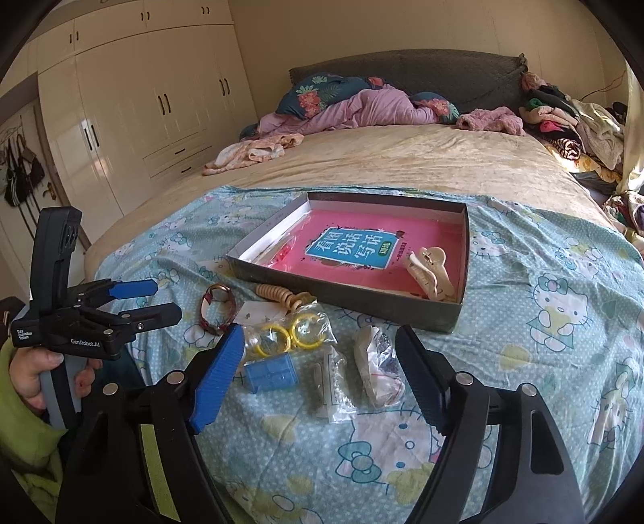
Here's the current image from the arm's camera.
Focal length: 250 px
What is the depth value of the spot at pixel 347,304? 0.260 meters
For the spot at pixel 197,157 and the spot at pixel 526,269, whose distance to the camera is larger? The spot at pixel 197,157
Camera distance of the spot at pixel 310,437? 0.169 meters
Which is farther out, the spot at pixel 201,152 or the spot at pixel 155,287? The spot at pixel 201,152
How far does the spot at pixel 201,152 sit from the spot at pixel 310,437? 2.687 meters
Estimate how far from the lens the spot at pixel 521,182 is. 0.463 meters
